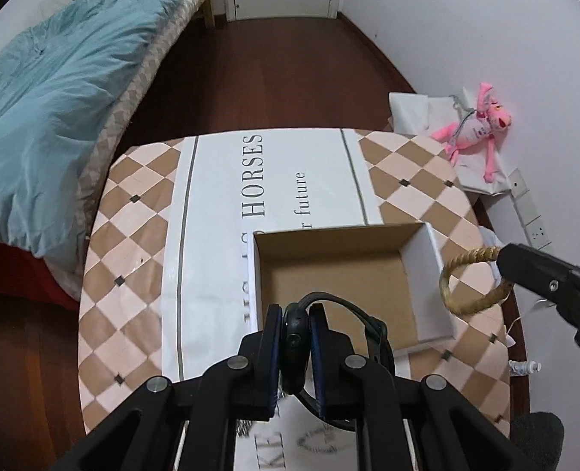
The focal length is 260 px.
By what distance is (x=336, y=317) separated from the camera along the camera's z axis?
26.7cm

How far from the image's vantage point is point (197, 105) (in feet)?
3.544

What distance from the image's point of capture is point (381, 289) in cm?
28.2

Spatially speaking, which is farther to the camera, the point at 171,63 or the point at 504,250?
the point at 171,63

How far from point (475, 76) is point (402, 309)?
3.073 ft

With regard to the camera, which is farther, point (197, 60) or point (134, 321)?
point (197, 60)

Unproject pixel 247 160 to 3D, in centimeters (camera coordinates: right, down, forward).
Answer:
(-5.9, -10.6, 35.7)

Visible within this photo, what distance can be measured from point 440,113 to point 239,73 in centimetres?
101.4

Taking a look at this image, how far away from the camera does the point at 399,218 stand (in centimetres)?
32.6

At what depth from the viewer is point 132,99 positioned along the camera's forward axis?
1.576ft

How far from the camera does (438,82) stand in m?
0.878

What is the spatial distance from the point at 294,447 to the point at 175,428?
0.722 ft

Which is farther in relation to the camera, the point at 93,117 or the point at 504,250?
the point at 93,117

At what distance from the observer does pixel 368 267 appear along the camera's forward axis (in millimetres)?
292

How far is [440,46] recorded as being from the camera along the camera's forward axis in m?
0.770

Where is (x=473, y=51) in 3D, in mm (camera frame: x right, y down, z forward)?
(663, -677, 602)

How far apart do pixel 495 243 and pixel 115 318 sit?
929 millimetres
